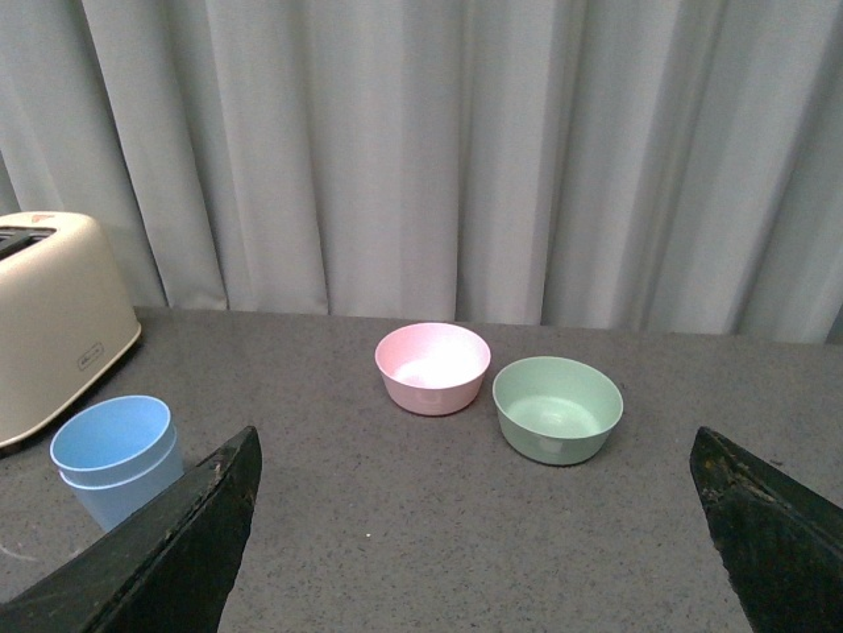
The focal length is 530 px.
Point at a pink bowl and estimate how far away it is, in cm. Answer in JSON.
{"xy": [431, 363], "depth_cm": 60.9}
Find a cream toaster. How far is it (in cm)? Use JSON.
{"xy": [69, 322], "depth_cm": 53.4}
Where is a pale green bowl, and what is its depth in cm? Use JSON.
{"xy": [560, 408], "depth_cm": 53.9}
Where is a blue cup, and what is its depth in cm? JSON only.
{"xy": [112, 447], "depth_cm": 40.1}
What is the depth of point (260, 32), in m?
0.532
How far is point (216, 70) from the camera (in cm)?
54.8
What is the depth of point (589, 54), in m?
0.559
